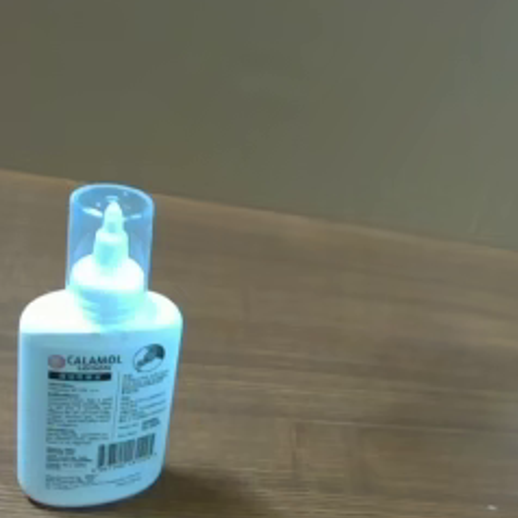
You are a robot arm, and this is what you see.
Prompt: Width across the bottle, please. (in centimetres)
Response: 6.1 cm

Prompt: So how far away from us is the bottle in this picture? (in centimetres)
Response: 26.3 cm

